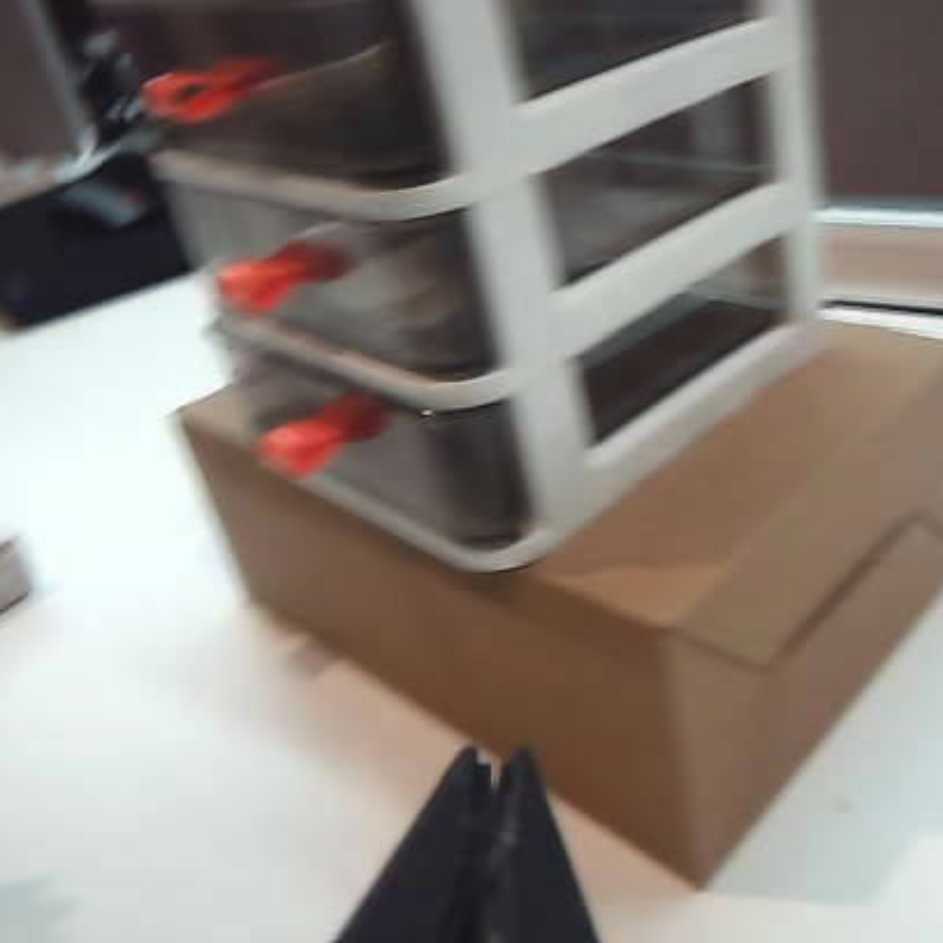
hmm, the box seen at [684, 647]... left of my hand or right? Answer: Right
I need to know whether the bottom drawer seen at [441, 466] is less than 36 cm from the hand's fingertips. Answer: Yes
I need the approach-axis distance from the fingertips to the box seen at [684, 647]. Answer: ~12.5 cm
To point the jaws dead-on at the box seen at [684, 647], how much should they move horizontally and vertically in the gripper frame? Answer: Right by 2.8 cm; down by 10.9 cm
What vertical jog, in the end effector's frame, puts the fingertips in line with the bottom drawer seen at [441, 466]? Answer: Down by 8.2 cm
